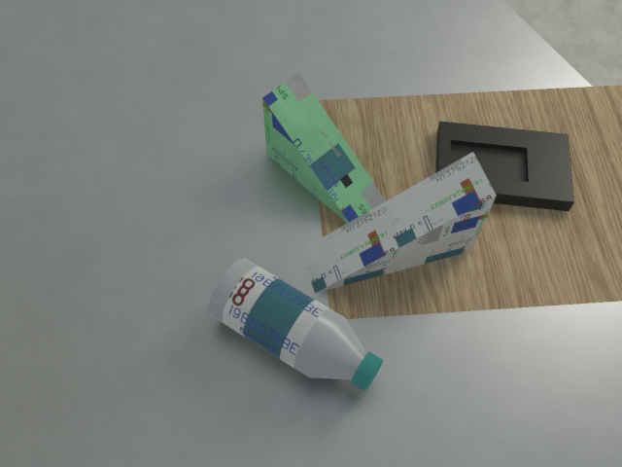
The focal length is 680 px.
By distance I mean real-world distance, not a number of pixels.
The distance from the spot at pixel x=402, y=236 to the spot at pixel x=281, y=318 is 0.133 meters.
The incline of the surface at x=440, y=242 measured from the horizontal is 90°.
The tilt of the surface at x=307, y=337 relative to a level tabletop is 22°.
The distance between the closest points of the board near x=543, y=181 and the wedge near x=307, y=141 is 0.049 meters.
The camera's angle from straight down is 31°.
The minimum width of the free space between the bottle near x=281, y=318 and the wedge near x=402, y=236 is 0.027 meters.
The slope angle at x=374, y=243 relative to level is 31°.
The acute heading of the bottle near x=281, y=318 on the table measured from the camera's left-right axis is 33°.
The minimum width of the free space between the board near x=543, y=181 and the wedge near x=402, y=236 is 0.014 meters.
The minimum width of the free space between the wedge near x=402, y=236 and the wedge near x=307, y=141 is 0.008 meters.
